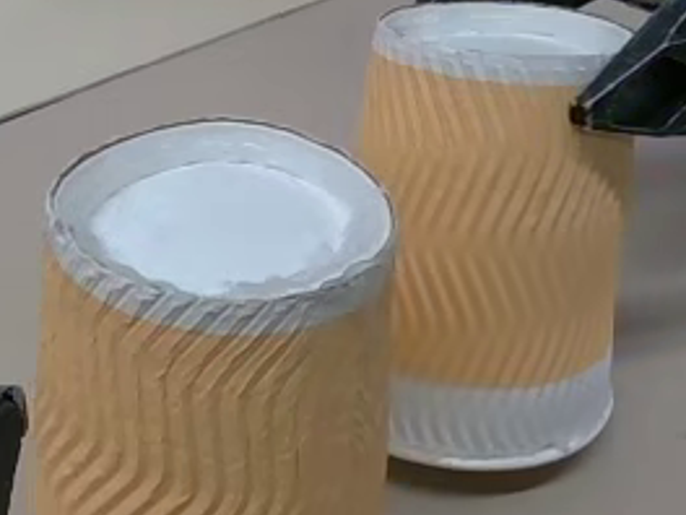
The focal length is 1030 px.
What depth would a depth sensor at the camera report for the point at (419,248), in cm? Reply in plain English.
Measured from the camera, the point at (419,248) is 20.7 centimetres away.

How far off is the point at (372,300) from whoever took this picture, in cm? Reply in plain English.
The distance between the lens and the point at (372,300) is 15.8 centimetres.

Find the distance between the point at (292,29) and the point at (518,250). I need it in cm. Reply in plain English.
The distance from the point at (292,29) to the point at (518,250) is 25.6 centimetres.

hey which is further back, the point at (185,295) or the point at (518,250)
Reply in plain English.
As for the point at (185,295) and the point at (518,250), the farther away is the point at (518,250).

Which one is more in the foreground, the point at (165,456) or the point at (385,149)? Reply in plain English.
Of the point at (165,456) and the point at (385,149), the one in front from the camera's view is the point at (165,456).

how far is it the point at (185,295) to the point at (372,300)
I need it in cm. Reply in plain English.
The distance of the point at (185,295) from the point at (372,300) is about 3.1 centimetres.

